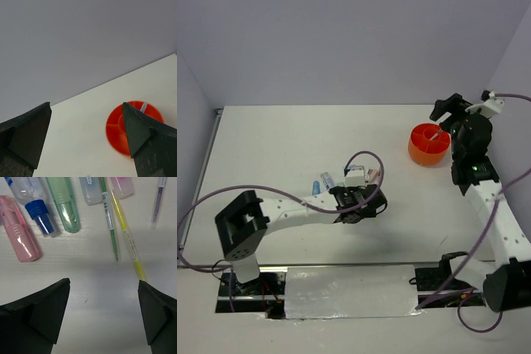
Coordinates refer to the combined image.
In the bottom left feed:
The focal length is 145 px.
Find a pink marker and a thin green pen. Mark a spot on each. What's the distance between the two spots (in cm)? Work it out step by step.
Pink marker: at (18, 228), depth ≈ 18.0 cm
Thin green pen: at (110, 221), depth ≈ 19.9 cm
Difference across the image ≈ 11.7 cm
Depth difference = 19.9 - 18.0 = 1.9 cm
Total distance = √(difference across the image² + depth difference²) = √(11.7² + 1.9²) = 11.9 cm
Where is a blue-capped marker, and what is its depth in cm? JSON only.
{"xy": [37, 205], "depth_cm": 16.7}
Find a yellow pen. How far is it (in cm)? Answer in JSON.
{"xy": [129, 239], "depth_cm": 20.7}
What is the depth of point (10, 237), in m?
0.181
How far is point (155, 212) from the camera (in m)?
0.203
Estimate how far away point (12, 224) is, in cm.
17.9
